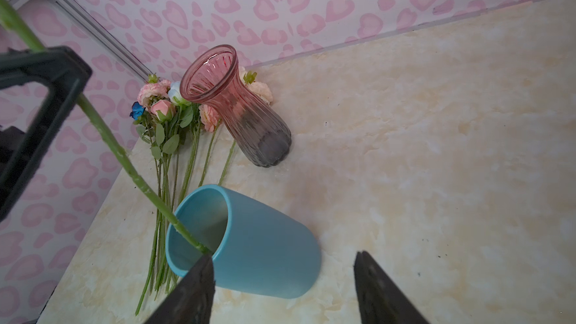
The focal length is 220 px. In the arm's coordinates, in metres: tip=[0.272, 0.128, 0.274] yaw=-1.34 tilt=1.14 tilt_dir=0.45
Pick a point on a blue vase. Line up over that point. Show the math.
Blue vase: at (266, 256)
Going straight down, the gripper lands at: (365, 293)
Offset right in the picture ~ -0.065 m
Offset up in the picture ~ 0.024 m
Picture right, in the arm's axes = (cos(yaw), sin(yaw)) = (cos(-1.34), sin(-1.34)) = (0.229, -0.973)
Picture up, in the arm's axes = (-sin(yaw), cos(yaw)) = (0.973, 0.229)
Move = offset right * picture right + offset up * picture up = -0.065 * (0.229, -0.973) + 0.024 * (0.973, 0.229) = (0.008, 0.069) m
New position = tip + move = (0.272, 0.128) + (0.008, 0.069) = (0.280, 0.197) m
Length of the move = sqrt(0.008**2 + 0.069**2) = 0.069 m
Lined up before the move (within 0.02 m)? 0.069 >= 0.02, so no
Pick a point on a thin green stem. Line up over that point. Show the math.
Thin green stem: at (226, 166)
Going straight down, the gripper lands at: (365, 293)
Offset right in the picture ~ -0.253 m
Offset up in the picture ~ 0.234 m
Picture right, in the arm's axes = (cos(yaw), sin(yaw)) = (cos(-1.34), sin(-1.34)) = (0.229, -0.973)
Picture up, in the arm's axes = (-sin(yaw), cos(yaw)) = (0.973, 0.229)
Move = offset right * picture right + offset up * picture up = -0.253 * (0.229, -0.973) + 0.234 * (0.973, 0.229) = (0.170, 0.300) m
New position = tip + move = (0.272, 0.128) + (0.170, 0.300) = (0.442, 0.428) m
Length of the move = sqrt(0.170**2 + 0.300**2) = 0.345 m
Lined up before the move (within 0.02 m)? 0.345 >= 0.02, so no
